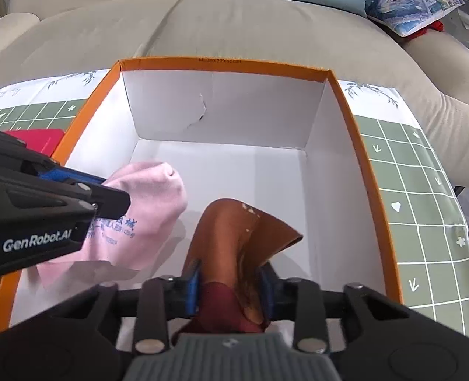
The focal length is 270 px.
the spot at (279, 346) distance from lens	53 millimeters
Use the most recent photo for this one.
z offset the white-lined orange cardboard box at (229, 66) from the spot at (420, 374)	202 millimeters
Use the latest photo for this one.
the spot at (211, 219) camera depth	143 millimeters
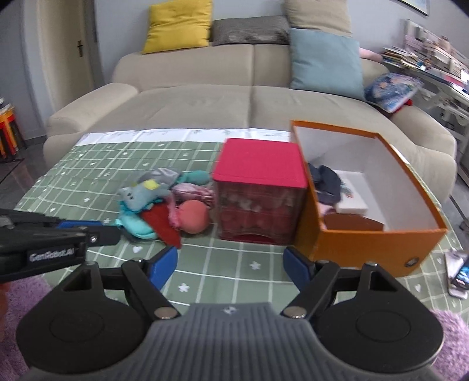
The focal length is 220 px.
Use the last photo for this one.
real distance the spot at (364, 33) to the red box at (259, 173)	1582 millimeters
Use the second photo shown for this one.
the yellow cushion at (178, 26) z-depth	1038 millimeters
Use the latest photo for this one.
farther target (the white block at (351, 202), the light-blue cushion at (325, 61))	The light-blue cushion
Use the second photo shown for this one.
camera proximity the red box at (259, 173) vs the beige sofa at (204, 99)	The red box
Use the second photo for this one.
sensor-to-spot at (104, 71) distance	1350 millimeters
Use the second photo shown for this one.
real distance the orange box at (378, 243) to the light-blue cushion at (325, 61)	1130 millimeters
